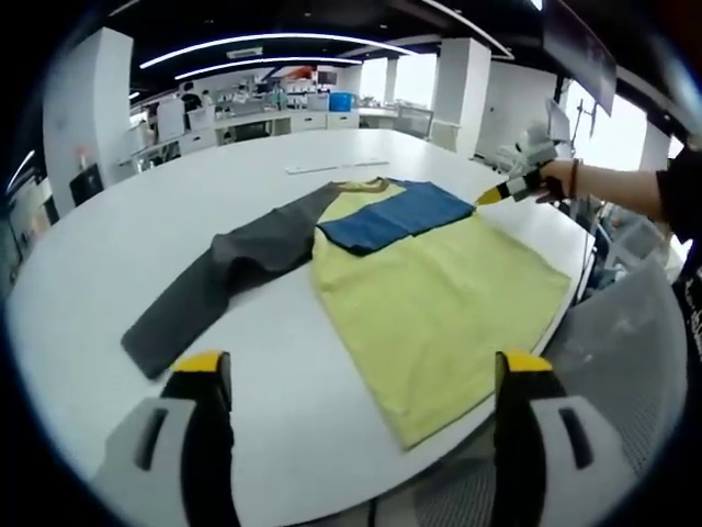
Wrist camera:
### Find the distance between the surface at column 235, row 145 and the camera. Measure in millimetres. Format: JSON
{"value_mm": 825}

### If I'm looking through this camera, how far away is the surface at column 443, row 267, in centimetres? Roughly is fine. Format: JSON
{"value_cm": 29}

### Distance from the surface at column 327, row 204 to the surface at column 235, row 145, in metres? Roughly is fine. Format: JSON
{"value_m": 0.77}

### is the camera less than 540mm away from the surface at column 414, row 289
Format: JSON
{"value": true}

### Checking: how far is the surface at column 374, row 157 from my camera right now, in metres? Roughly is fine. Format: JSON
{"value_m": 0.66}

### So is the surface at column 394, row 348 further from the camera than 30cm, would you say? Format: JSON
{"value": false}

